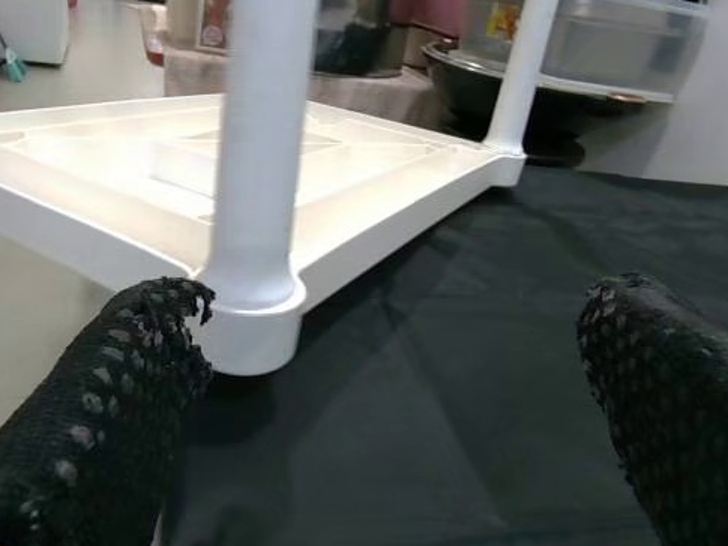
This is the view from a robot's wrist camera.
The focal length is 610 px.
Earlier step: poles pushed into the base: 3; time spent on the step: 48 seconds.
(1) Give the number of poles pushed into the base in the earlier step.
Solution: 3 poles
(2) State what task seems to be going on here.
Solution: The gripper seems to be working around a white plastic rack, perhaps to assemble or move it, though the exact task isn't certain.
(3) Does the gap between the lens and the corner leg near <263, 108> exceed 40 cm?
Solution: No.
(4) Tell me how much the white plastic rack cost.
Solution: I can't tell what the rack cost from a photo.
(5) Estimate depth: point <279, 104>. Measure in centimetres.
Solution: Around 23.4 cm.
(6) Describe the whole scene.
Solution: A white plastic rack with upright poles rests partly on a dark surface, with two black, textured gripper fingers in the foreground. Behind it are a dark bowl-like item, clear plastic containers and other household things. A pale floor shows at the left.
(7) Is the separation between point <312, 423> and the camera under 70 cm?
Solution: Yes.
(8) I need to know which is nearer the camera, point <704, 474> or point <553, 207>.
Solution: Point <704, 474>.
